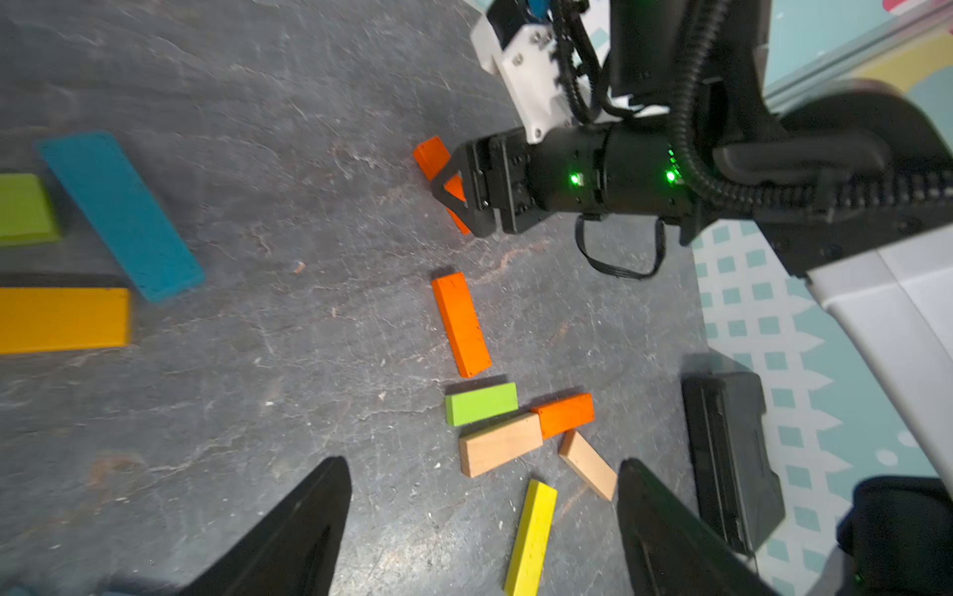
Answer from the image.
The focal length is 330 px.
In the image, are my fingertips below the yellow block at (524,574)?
No

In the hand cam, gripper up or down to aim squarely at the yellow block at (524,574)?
Down

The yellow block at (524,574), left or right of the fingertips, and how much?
Right by 1.6 in

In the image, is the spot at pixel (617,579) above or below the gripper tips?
Below

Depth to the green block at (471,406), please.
11.8 in

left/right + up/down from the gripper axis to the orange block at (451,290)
Left by 1.0 in, then down by 2.0 in

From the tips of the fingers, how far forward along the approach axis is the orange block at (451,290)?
8.3 in

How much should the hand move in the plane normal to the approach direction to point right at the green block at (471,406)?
Left by 0.3 in, then down by 5.3 in

